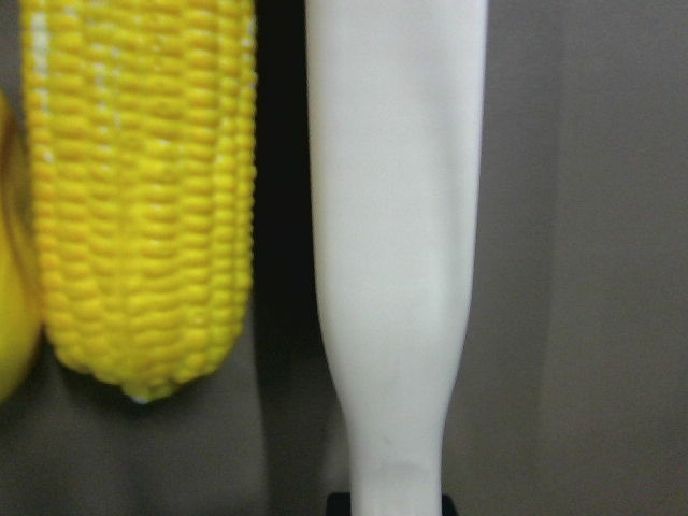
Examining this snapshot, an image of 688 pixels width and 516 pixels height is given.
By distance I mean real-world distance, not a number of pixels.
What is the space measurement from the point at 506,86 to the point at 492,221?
46 mm

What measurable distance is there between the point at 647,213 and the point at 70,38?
0.20 m

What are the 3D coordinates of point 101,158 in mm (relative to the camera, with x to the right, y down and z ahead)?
(-53, -21, 107)

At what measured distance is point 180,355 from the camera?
4.82 inches

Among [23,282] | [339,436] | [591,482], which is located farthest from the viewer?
[591,482]

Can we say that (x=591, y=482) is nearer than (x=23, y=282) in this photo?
No

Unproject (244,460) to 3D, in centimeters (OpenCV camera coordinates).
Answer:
(-3.7, 7.5, 18.1)

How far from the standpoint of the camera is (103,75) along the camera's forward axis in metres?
0.10

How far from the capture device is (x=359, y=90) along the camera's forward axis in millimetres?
95

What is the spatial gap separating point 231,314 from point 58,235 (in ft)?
0.14

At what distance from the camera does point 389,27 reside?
0.299ft

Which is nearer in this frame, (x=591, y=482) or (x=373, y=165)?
(x=373, y=165)

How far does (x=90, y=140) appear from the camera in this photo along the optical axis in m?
0.11

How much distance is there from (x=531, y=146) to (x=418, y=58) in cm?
9.7

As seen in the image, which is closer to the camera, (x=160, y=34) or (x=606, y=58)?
(x=160, y=34)

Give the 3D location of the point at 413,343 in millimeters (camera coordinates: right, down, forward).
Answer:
(14, 18, 104)

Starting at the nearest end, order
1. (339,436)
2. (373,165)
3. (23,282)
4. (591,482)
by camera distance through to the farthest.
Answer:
1. (373,165)
2. (23,282)
3. (339,436)
4. (591,482)

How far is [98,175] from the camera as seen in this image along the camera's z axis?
10.8 centimetres

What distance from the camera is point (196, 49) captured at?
0.11 m

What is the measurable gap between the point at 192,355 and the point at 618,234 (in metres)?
0.17

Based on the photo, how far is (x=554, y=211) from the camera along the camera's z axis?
185mm

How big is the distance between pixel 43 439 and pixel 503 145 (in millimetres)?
181

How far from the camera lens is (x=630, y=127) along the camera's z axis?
0.601 feet
